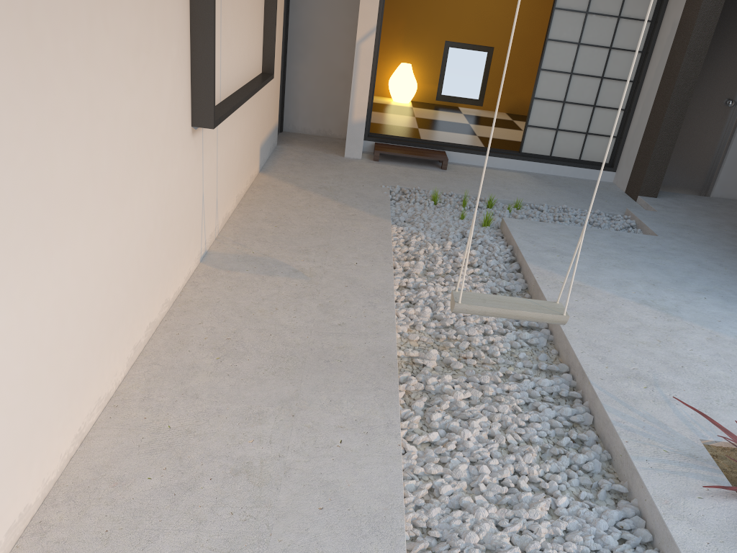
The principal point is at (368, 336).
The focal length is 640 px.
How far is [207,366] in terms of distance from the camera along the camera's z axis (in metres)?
2.60

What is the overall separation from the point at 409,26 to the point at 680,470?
7567 millimetres

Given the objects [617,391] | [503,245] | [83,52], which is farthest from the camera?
[503,245]

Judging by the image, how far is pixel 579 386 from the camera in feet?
9.41

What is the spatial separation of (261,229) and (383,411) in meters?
2.01

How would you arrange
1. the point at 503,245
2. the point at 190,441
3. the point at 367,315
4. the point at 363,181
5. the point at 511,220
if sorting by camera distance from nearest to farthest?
the point at 190,441, the point at 367,315, the point at 503,245, the point at 511,220, the point at 363,181

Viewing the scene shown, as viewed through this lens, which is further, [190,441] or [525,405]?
[525,405]

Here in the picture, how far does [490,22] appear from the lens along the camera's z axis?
827 cm

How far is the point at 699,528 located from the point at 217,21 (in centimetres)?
309

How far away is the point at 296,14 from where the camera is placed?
20.2 feet

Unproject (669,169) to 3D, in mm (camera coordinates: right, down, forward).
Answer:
(2899, -1607, 6116)

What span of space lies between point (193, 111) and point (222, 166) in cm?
81

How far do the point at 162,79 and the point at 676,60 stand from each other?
465 centimetres

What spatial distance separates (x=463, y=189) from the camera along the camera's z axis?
552 cm

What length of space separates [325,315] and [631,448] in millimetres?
1505

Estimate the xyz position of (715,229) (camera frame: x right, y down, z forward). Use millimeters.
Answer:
(2799, -866, 5133)

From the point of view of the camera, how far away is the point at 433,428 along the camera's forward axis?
2498 mm

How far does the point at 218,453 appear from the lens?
215cm

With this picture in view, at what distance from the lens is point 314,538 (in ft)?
6.15

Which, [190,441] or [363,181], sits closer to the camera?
[190,441]

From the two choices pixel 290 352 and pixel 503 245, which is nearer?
pixel 290 352

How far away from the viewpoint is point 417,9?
821 cm

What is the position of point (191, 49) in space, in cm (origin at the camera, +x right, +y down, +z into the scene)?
(-79, -129, 286)
